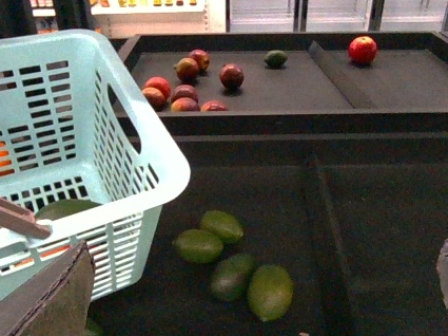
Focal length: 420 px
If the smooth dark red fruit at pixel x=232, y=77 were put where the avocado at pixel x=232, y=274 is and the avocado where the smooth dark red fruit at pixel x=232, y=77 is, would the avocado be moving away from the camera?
Yes
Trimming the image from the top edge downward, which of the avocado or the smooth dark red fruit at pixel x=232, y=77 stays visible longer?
The avocado
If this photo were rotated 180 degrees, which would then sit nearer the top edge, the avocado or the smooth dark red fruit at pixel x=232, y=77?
The avocado
